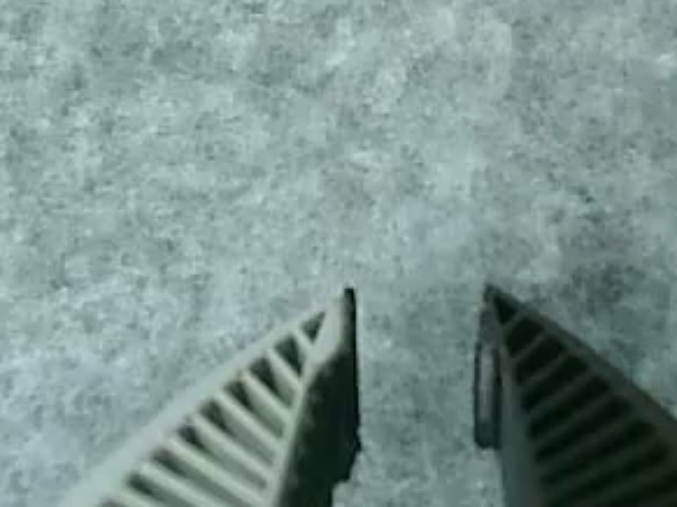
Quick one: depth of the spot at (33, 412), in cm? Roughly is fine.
Somewhere near 16 centimetres.

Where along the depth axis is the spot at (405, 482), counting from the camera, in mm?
Looks like 155 millimetres.

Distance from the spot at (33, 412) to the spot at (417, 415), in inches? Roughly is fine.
Straight line: 2 inches.

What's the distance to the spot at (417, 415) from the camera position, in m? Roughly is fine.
The camera is 0.16 metres from the spot at (417, 415).

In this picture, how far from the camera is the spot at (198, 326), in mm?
163 millimetres.

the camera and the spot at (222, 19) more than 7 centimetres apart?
yes

